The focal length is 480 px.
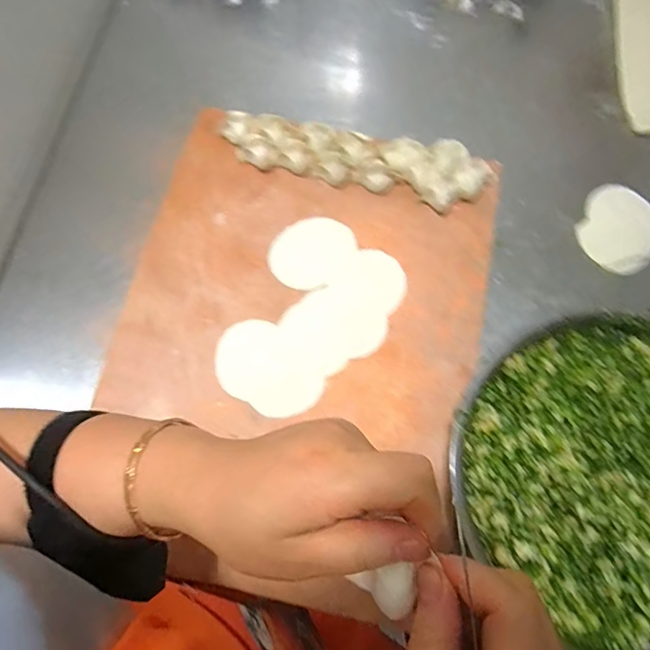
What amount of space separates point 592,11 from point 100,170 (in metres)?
0.647

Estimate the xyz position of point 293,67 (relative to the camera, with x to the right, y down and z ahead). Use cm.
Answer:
(-3.8, -31.3, 58.1)

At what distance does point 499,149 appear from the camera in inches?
22.40

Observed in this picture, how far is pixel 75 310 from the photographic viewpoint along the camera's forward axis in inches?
19.54

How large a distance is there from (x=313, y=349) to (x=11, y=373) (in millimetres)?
294

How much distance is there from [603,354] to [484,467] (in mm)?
154

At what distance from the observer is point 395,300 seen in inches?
19.38

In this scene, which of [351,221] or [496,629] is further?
[351,221]

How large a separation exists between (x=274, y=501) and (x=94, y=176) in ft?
1.579

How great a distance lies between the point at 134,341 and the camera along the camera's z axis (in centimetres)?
47.6

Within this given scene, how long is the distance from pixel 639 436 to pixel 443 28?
534mm

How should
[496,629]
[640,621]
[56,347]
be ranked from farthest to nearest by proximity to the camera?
1. [56,347]
2. [640,621]
3. [496,629]

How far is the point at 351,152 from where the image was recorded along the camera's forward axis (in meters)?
0.526

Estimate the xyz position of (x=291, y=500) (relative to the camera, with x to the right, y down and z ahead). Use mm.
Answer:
(-14, 75, 204)

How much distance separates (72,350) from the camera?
1.564 feet

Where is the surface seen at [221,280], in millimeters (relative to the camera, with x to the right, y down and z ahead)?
(-107, -46, 493)

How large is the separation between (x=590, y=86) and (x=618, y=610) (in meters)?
0.567

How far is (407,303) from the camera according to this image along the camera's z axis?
0.489 m

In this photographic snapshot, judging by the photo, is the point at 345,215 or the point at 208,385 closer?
the point at 208,385

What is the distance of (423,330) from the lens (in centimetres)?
47.7

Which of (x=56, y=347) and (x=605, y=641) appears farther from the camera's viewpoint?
(x=56, y=347)

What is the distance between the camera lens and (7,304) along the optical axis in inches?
19.69

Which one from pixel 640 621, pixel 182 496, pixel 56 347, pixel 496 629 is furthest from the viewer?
pixel 56 347
